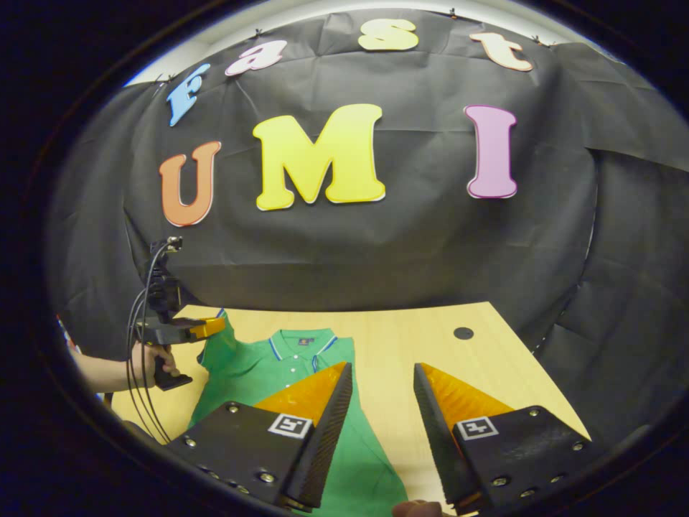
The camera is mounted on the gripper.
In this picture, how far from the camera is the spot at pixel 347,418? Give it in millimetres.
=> 309 millimetres
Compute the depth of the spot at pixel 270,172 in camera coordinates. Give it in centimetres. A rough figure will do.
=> 52 centimetres
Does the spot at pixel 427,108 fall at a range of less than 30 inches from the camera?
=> yes
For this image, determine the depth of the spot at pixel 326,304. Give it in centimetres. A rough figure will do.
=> 65 centimetres
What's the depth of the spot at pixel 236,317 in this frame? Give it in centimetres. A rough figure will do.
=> 66 centimetres
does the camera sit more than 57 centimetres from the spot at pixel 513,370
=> no
